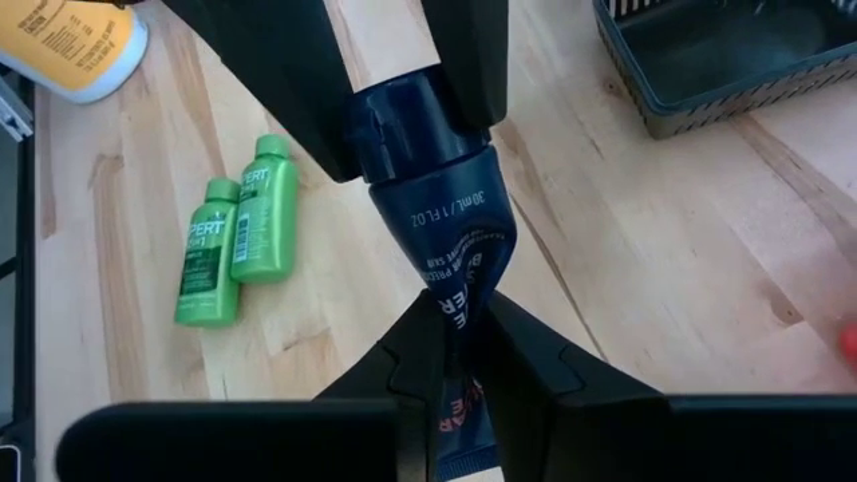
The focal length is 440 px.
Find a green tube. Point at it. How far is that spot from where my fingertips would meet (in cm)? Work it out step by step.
Where the fingertips would meet: pixel (469, 314), depth ~ 10.9 cm
Green tube: pixel (206, 308), depth ~ 26.2 cm
Forward = object depth - fingertip depth = 26.2 - 10.9 = 15.3 cm
Right of the fingertips ~ -14.3 cm
Down from the fingertips ~ 2.3 cm
Total distance = sqrt(forward**2 + right**2 + down**2) = sqrt(15.3**2 + (-14.3)**2 + 2.3**2) = 21.1 cm
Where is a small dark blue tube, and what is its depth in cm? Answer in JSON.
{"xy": [426, 155], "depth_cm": 8.1}
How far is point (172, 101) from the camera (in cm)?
37.4
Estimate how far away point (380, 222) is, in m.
0.275
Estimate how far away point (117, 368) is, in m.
0.297
